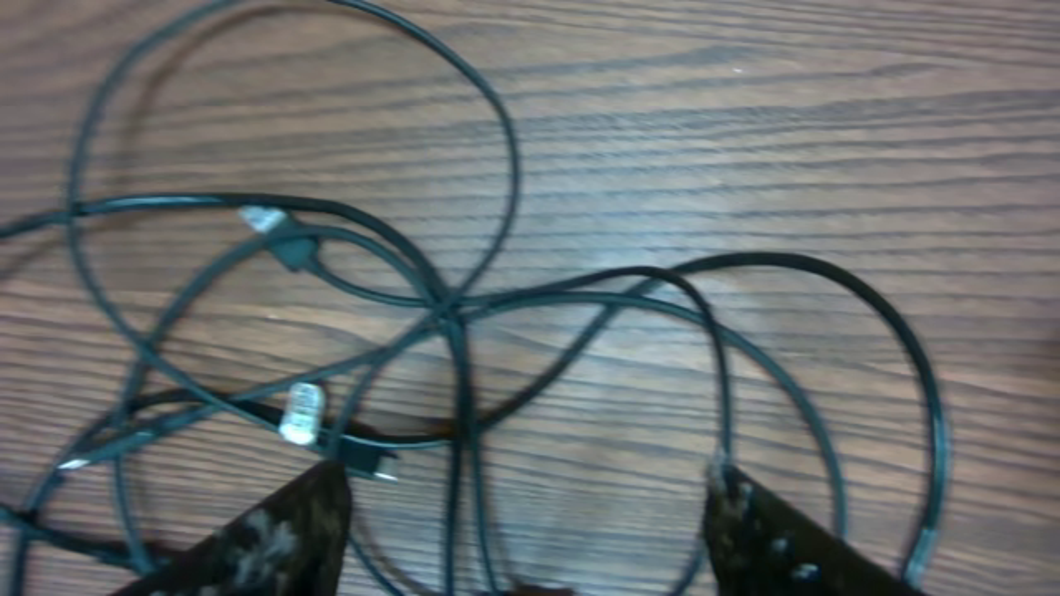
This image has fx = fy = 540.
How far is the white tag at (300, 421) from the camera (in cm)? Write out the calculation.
Real size ~ 2.1 cm
Edges: (295, 443), (311, 384)
Size in pixels = sqrt((311 - 295)**2 + (443 - 384)**2) = 61 px
Distance from the camera = focal length * real size / size in pixels = 540 * 2.1 / 61 = 18.6 cm
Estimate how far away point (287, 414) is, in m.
0.191
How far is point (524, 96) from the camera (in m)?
0.211
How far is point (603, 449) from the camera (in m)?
0.204
